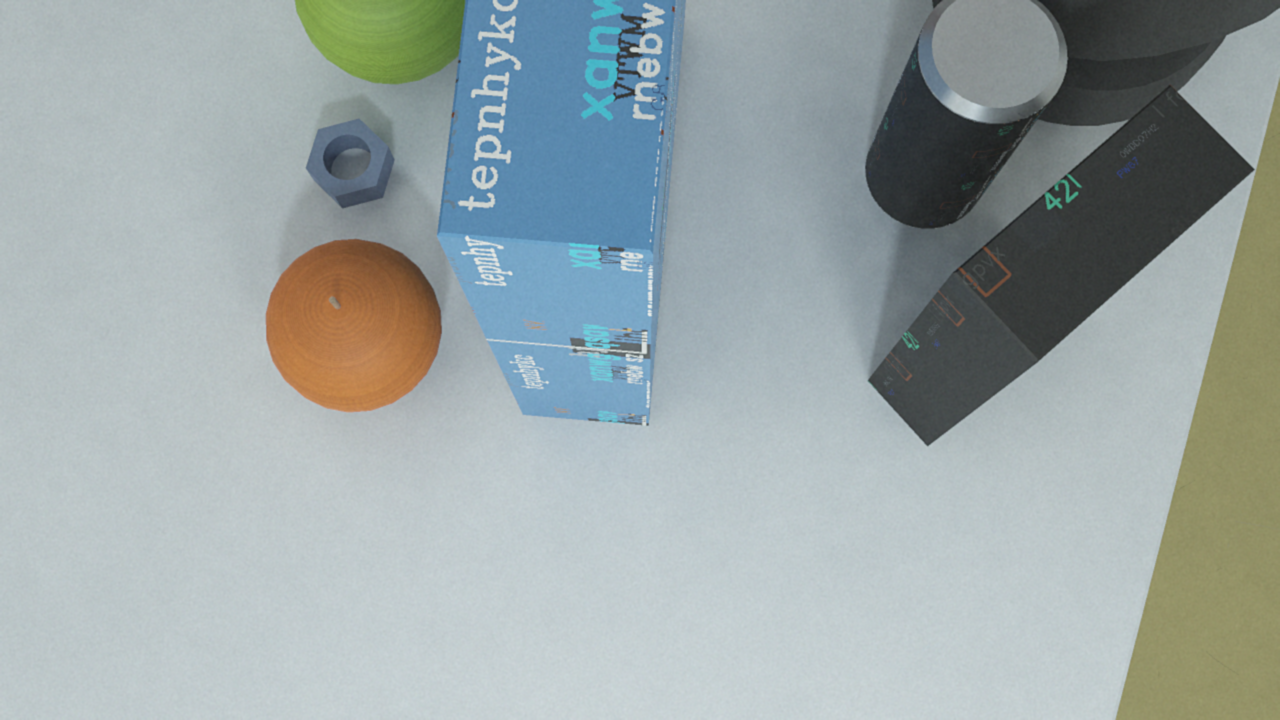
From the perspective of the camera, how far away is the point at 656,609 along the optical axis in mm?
599

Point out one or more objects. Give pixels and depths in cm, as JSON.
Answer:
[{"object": "nut", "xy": [340, 143], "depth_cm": 63.2}, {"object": "box", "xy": [565, 194], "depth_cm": 36.0}]

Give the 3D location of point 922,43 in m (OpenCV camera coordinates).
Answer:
(0.101, -0.113, 0.511)

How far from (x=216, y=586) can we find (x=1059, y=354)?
373 millimetres

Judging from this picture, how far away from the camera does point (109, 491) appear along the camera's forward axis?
1.999 ft

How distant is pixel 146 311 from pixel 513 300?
0.28 meters

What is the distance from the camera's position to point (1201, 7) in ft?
1.81

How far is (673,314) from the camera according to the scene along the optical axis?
0.62 metres

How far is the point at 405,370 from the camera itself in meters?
0.57

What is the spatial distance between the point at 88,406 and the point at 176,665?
0.12 metres

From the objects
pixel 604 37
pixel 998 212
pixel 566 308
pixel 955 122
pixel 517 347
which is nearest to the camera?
pixel 604 37

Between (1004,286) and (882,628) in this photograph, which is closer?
(1004,286)

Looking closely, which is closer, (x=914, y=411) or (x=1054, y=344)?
(x=1054, y=344)

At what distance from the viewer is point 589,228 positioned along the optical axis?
0.36 metres

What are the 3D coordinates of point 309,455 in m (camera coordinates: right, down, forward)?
(-0.141, 0.041, 0.612)

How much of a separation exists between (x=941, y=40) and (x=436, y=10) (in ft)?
0.69

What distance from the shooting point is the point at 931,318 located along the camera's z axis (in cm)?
49.4

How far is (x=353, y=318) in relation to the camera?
558 mm
